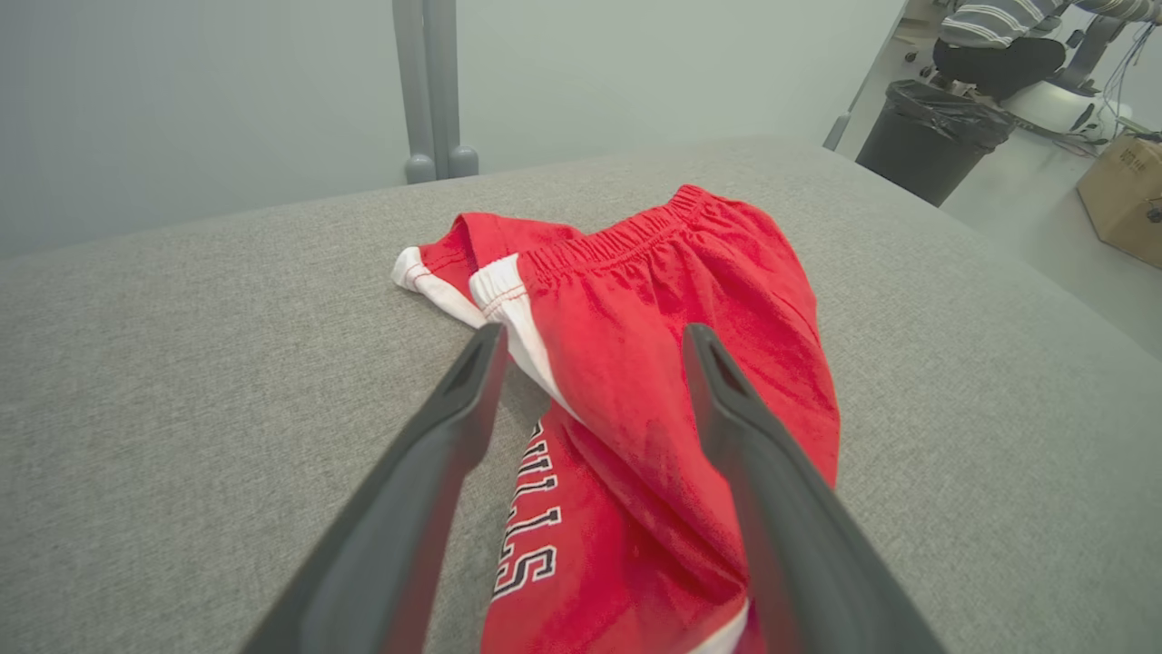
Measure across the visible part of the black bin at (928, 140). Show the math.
Real span ≈ 23.6 cm
Opposite edges: (877, 119), (977, 162)
Span in the image = sqrt((977 - 877)^2 + (162 - 119)^2) = 109 px
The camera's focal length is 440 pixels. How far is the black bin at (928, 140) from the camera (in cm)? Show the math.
Distance = focal length * real span / span in the image = 440 * 23.6 / 109 = 95.3 cm
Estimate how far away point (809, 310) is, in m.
0.217
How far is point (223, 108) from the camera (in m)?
0.451
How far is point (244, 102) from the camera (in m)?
0.458
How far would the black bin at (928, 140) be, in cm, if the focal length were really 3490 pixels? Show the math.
Distance = focal length * real span / span in the image = 3490 * 23.6 / 109 = 755.6 cm
